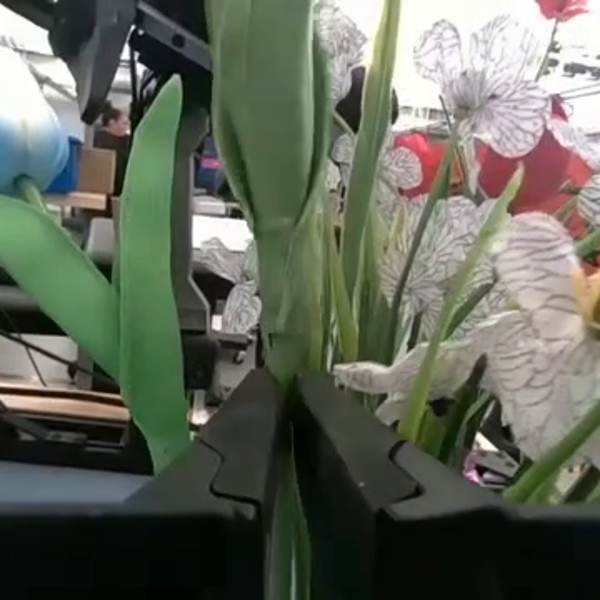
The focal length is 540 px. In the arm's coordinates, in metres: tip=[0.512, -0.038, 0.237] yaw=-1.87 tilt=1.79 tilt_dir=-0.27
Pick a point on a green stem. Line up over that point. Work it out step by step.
Green stem: at (269, 250)
Spot straight below the gripper: (286, 393)
Gap right in the picture ≈ -0.006 m
Gap up in the picture ≈ 0.007 m
Picture right, in the arm's axes = (cos(yaw), sin(yaw)) = (cos(-1.87), sin(-1.87)) = (-0.295, -0.956)
Picture up, in the arm's axes = (-sin(yaw), cos(yaw)) = (0.956, -0.295)
Move = gap right * picture right + gap up * picture up = -0.006 * (-0.295, -0.956) + 0.007 * (0.956, -0.295) = (0.008, 0.004) m
Goal = tip + move = (0.512, -0.038) + (0.008, 0.004) = (0.520, -0.034) m
Distance to move = sqrt(0.008^2 + 0.004^2) = 0.009 m
Lined up before the move (within 0.02 m)? 0.009 < 0.02, so yes
